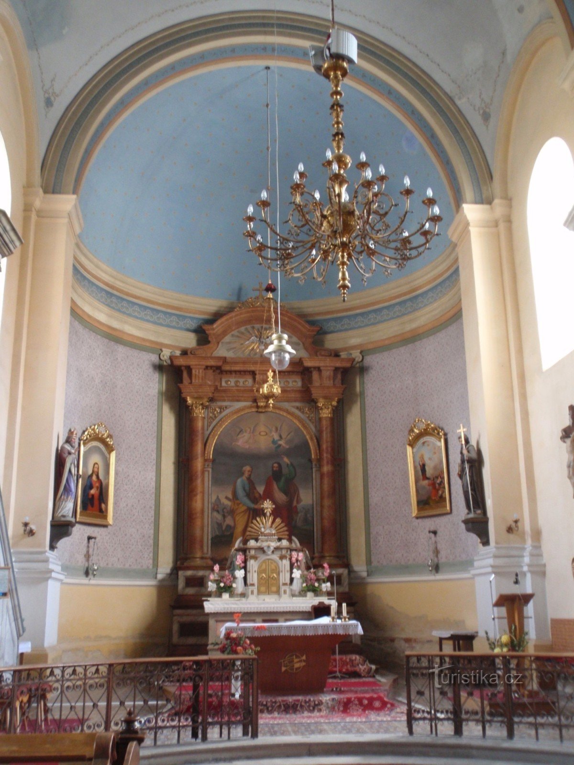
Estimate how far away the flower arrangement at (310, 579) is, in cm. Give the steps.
Endpoints: (312, 569), (312, 592)
Real span ≈ 35.5 cm
Span in the image = 592 - 569 = 23 px
Focal length ≈ 770 px
Depth = focal length · real span / span in the image = 770 · 35.5 / 23 = 1188.5 cm
